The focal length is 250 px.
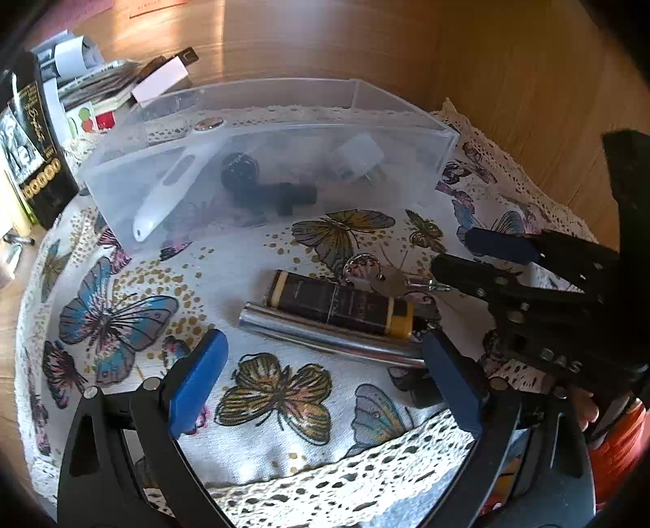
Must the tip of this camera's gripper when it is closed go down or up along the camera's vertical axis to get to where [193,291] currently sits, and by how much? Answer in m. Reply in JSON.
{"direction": "up", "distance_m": 0.018}

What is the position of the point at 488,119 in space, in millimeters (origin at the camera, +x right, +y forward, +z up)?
(257, 281, 226)

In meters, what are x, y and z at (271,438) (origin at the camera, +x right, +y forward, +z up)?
(-0.023, 0.087, -0.077)

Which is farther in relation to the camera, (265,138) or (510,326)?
(265,138)

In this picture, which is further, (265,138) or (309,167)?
(309,167)

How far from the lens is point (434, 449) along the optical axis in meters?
0.09

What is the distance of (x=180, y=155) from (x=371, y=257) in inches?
5.03

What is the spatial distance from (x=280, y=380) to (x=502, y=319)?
0.338ft

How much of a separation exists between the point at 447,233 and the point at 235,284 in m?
0.17

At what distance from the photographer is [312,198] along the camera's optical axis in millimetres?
165

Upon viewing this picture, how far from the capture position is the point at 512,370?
0.360ft

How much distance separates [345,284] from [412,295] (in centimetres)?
4.2

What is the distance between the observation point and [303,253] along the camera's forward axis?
15.2cm

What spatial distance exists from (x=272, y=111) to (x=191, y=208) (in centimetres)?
22.9

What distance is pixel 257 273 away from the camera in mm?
140

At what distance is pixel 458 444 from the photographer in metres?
0.09

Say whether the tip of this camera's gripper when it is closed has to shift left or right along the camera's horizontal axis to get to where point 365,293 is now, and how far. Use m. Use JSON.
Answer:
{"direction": "right", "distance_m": 0.021}

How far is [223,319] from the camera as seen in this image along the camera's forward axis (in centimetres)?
12.0

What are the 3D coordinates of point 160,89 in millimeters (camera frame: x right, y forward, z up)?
(-195, 191, 204)

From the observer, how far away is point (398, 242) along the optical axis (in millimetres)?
170

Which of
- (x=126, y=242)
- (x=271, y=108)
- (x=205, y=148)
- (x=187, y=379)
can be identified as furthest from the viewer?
(x=271, y=108)

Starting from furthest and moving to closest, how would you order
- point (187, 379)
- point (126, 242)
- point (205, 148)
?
point (126, 242) → point (205, 148) → point (187, 379)

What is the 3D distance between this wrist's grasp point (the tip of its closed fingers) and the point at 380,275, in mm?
48

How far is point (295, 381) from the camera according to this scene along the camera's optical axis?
0.349 ft

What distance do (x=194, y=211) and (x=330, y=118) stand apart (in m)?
0.26

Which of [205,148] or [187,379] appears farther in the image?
[205,148]

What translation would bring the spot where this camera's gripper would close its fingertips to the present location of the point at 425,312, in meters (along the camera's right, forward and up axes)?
(0.060, 0.008, 0.005)
